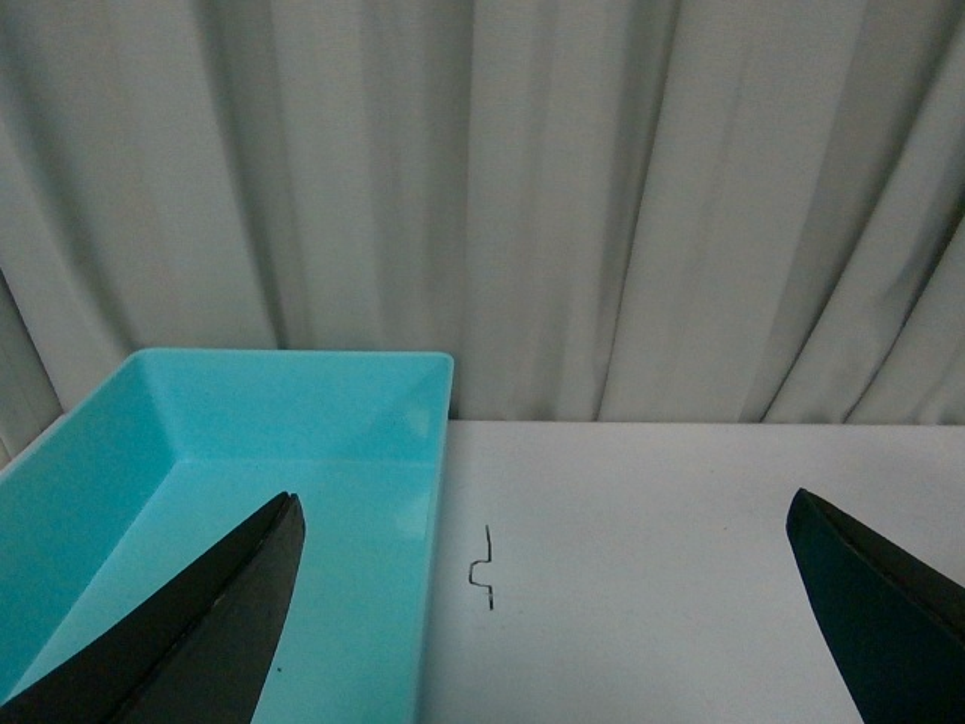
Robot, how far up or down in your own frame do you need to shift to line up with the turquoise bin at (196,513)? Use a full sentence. The gripper's vertical error to the turquoise bin at (196,513), expressed in its own frame, is 244 millimetres down.
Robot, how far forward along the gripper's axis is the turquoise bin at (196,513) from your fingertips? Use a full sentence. For the fingertips to be even with the turquoise bin at (196,513), the arm must advance 254 millimetres.
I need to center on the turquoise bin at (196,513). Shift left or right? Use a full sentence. In the photo, the turquoise bin at (196,513) is found to the left of the gripper.
